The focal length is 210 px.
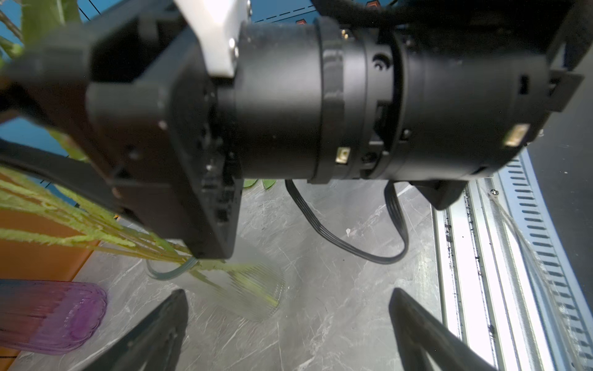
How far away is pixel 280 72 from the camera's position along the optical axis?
6.4 centimetres

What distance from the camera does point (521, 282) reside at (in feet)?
0.834

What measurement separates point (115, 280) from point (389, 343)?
51.8 cm

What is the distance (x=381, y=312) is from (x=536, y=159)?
332mm

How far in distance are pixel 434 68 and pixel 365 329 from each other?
0.986 ft

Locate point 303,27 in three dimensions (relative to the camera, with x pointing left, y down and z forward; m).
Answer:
(-0.005, -0.050, 0.073)

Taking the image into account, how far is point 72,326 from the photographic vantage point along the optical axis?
0.386 meters

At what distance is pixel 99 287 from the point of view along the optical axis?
0.418 m

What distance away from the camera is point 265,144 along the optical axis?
7.0 cm

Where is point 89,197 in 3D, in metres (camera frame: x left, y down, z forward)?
(0.078, 0.006, 0.081)

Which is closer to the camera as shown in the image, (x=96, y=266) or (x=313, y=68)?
(x=313, y=68)

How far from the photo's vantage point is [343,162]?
0.076m

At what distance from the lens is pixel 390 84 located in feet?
0.219

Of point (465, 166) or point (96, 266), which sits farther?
point (96, 266)

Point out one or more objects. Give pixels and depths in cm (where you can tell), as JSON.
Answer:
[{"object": "clear vase", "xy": [250, 289]}, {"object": "purple vase", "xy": [48, 314], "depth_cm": 36.8}]

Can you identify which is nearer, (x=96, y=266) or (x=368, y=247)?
(x=368, y=247)

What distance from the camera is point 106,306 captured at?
403mm

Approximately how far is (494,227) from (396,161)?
13.34 inches
